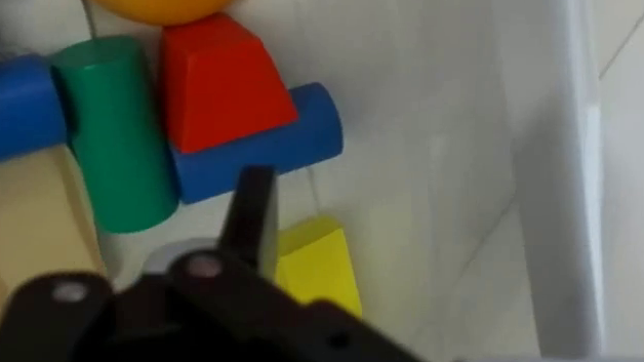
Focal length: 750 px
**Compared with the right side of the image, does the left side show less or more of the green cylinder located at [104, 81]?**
More.

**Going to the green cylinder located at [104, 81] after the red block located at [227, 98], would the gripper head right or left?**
Left.

